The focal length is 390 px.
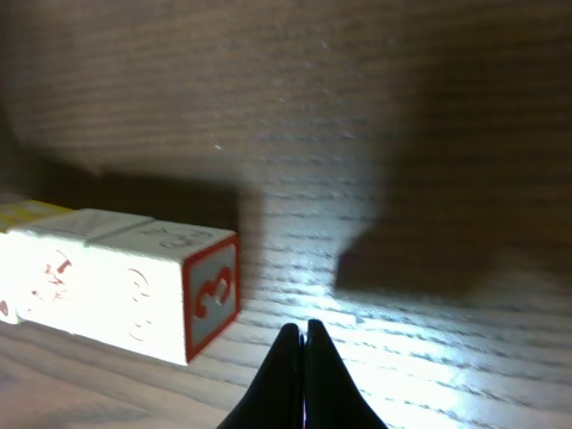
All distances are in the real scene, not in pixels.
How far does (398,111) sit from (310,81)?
0.02 m

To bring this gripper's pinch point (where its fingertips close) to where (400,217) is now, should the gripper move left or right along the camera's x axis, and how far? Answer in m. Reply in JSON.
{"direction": "right", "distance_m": 0.028}

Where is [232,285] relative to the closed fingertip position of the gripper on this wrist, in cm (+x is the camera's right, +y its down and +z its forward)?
(-1.8, -1.3, 2.1)

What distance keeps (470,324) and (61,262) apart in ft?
0.35

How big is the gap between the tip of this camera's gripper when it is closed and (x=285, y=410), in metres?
0.04

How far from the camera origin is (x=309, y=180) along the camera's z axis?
0.11 m

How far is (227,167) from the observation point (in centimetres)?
11.5

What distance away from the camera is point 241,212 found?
0.382 ft

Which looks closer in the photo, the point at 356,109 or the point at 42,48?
the point at 356,109

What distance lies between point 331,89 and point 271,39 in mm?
22

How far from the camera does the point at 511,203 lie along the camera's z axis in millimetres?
89

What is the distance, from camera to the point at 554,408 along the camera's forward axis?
9.5cm

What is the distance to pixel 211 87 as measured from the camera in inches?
4.39

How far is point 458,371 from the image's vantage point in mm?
102

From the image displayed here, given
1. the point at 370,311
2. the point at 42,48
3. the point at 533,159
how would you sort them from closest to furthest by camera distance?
the point at 533,159 < the point at 370,311 < the point at 42,48

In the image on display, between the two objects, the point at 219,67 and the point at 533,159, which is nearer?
the point at 533,159

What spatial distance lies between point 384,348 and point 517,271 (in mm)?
41

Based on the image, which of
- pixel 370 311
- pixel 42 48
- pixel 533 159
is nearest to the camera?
pixel 533 159

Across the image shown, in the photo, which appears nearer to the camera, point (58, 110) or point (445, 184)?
point (445, 184)

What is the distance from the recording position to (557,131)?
0.272 ft

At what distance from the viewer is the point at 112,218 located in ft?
0.41

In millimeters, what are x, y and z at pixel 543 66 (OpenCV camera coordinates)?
(56, -32, 81)

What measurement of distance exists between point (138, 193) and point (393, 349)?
93mm

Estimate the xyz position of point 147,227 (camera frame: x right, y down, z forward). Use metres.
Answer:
(-0.042, 0.004, 0.117)

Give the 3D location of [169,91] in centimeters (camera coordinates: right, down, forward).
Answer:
(-3.5, -3.7, 11.7)

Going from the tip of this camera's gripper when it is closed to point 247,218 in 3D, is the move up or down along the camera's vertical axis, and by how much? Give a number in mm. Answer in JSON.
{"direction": "up", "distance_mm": 33}

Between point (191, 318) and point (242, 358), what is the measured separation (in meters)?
0.04
